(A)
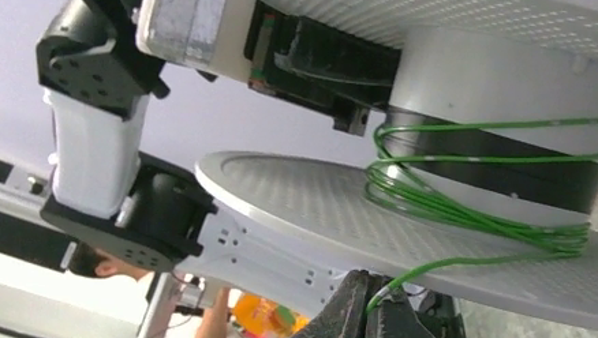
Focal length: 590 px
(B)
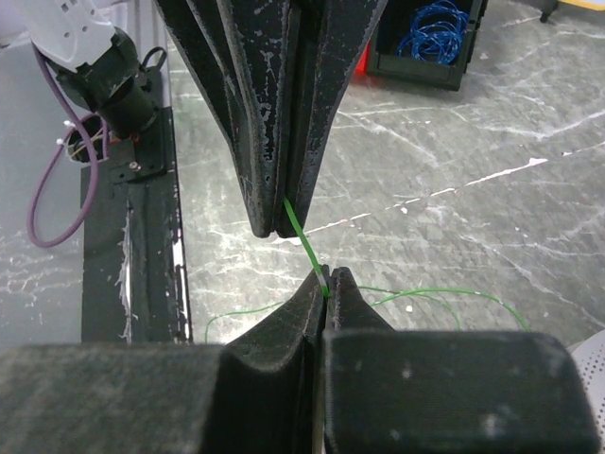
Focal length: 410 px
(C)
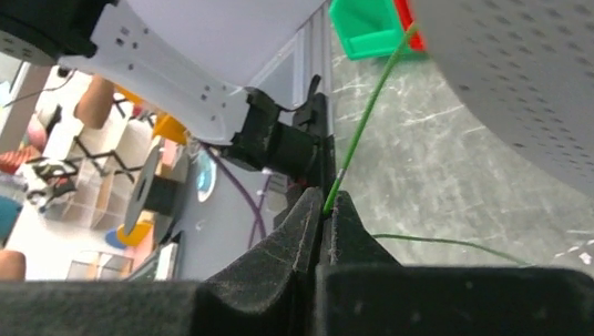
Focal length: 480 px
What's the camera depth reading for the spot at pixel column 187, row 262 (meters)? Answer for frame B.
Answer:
0.485
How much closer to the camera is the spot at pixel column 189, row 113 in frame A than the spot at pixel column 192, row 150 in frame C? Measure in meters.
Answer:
0.141
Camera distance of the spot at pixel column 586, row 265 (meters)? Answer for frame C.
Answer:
0.308
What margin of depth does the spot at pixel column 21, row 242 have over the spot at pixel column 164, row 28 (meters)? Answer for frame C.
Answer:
1.792
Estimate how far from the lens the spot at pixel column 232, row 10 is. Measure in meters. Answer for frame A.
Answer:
0.226
